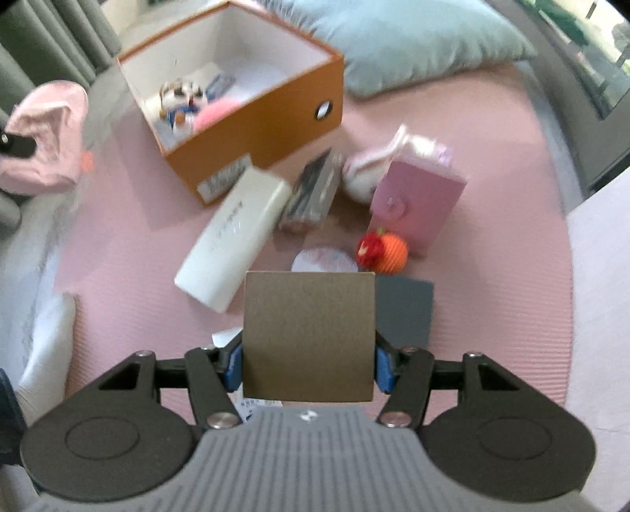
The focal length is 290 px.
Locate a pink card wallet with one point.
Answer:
(417, 197)

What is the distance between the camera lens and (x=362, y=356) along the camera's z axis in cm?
10.6

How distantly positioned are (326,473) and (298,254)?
25.6cm

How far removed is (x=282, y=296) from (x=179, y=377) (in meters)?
0.049

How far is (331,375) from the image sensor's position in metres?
0.105

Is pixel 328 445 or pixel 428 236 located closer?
pixel 328 445

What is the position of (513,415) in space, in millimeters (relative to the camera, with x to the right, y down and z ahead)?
(45, 35, 50)

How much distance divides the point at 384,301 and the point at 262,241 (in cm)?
13.1

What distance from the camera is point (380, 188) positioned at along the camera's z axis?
256mm

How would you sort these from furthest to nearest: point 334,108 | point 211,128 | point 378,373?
point 334,108, point 211,128, point 378,373

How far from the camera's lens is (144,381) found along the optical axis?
65mm

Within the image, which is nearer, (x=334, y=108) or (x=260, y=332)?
(x=260, y=332)

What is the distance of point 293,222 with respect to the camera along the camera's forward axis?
0.919 ft

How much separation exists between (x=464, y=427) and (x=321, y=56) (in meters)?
0.364

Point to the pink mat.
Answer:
(492, 158)

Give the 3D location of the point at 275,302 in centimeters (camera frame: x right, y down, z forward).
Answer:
(-1.7, 1.4, 11.0)

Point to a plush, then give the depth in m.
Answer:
[370,169], 0.271 m

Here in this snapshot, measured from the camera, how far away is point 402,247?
0.277 metres

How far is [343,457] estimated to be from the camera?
4.5 cm

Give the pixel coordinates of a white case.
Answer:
(236, 240)

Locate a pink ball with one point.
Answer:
(215,112)

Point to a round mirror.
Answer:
(325, 260)

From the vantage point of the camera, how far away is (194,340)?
0.899ft
